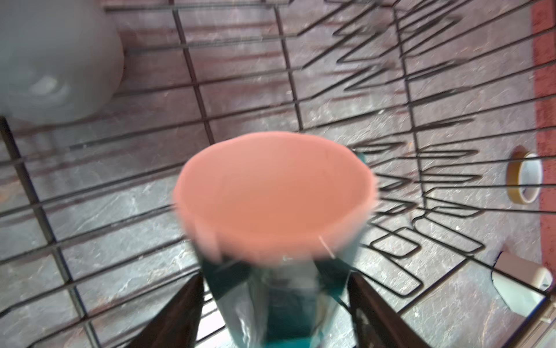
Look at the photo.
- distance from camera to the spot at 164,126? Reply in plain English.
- I'd say 15.9cm.
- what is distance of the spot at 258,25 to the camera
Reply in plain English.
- Close to 18.3cm.
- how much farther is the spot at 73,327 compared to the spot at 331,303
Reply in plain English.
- Close to 6.4cm.
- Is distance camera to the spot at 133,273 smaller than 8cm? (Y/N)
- N
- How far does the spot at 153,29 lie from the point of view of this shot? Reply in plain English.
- Depth: 15.4cm.
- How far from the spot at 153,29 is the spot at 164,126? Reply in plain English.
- It comes to 7.0cm.
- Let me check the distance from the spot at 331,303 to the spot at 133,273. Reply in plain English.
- Best guess: 15.8cm.
